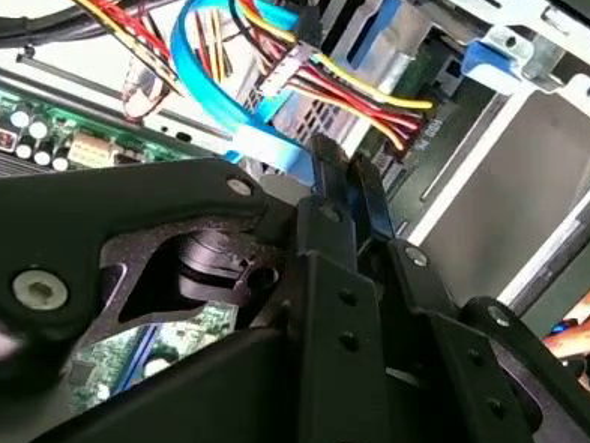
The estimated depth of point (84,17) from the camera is 24.6 centimetres.
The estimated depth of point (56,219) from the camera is 8.2 centimetres.
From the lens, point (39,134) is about 29.8 centimetres away.
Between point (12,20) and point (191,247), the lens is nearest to point (191,247).
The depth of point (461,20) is 17.3 centimetres.
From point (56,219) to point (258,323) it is 4.0 centimetres.
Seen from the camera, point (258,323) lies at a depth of 10.5 centimetres.
